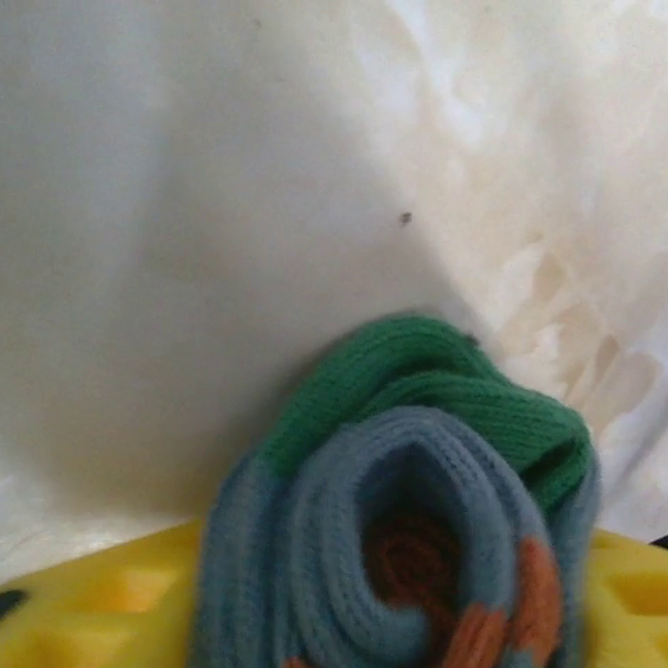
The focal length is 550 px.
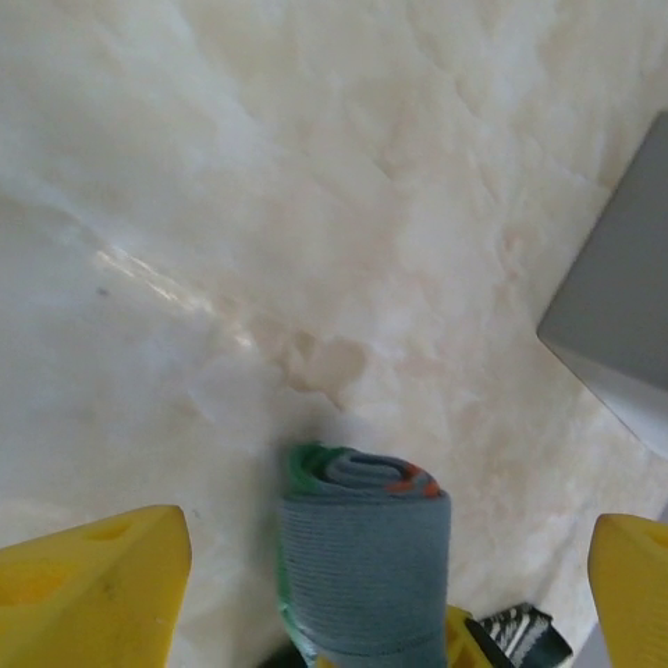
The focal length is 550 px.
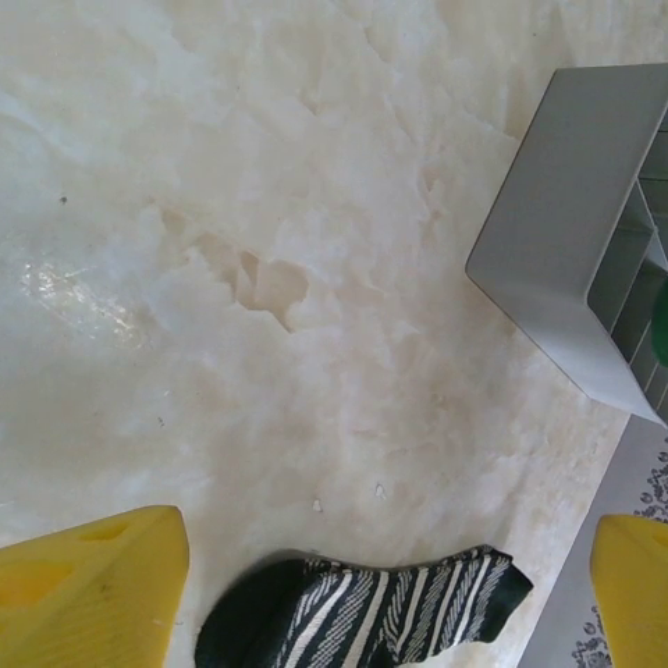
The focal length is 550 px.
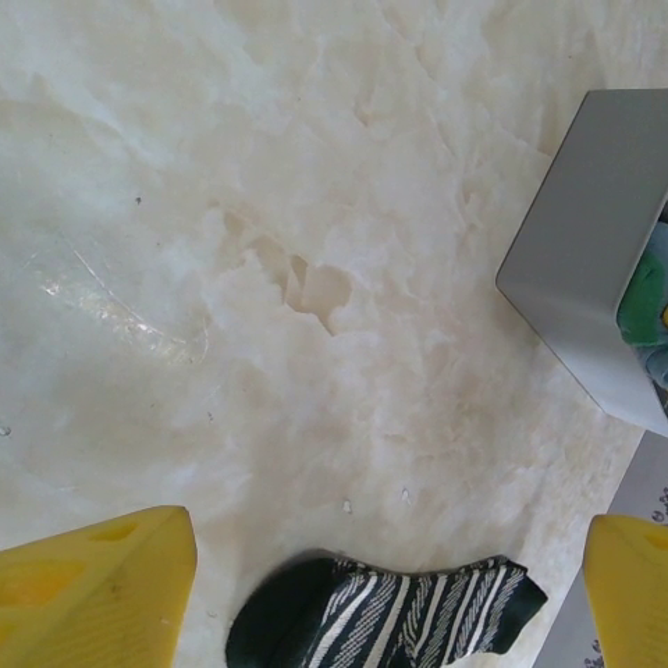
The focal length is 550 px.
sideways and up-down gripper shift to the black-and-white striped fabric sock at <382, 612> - Left 0.2 inches; down 9.2 inches.
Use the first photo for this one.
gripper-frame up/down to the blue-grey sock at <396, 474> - Up 0.9 inches.
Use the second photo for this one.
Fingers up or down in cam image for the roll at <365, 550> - Down.
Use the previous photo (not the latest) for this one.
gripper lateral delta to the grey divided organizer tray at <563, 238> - Right 3.8 inches.
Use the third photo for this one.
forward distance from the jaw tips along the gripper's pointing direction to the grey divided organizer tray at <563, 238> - 9.2 inches.
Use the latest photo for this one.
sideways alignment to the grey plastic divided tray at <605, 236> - Right 4.9 inches.
